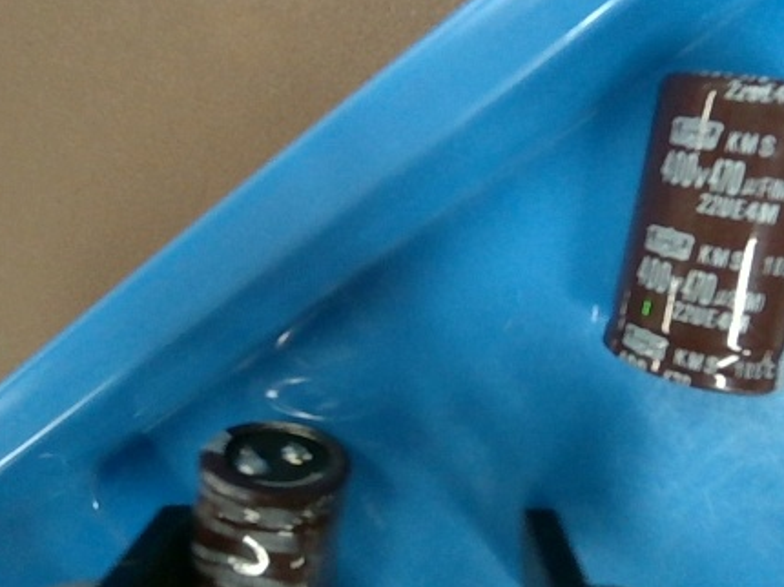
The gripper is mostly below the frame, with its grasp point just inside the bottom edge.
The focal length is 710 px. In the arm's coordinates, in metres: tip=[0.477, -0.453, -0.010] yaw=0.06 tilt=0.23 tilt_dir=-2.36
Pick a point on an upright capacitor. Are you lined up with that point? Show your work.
Upright capacitor: pixel (265, 578)
Going straight down, the gripper lands at: (357, 559)
Gap right in the picture ≈ -0.009 m
Gap up in the picture ≈ 0.017 m, after correcting for the viewing angle (in raw pixels, the point is below the landing spot)
Picture right, in the arm's axes = (cos(yaw), sin(yaw)) = (cos(0.06), sin(0.06)) = (0.998, 0.060)
Picture up, in the arm's axes = (-sin(yaw), cos(yaw)) = (-0.060, 0.998)
Move = gap right · picture right + gap up · picture up = -0.009 · (0.998, 0.060) + 0.017 · (-0.060, 0.998) = (-0.010, 0.016) m
New position = tip + move = (0.477, -0.453) + (-0.010, 0.016) = (0.467, -0.437) m
Distance to move = √((-0.010)² + 0.016²) = 0.019 m
Lined up (within 0.02 m)? 0.019 < 0.02, so yes
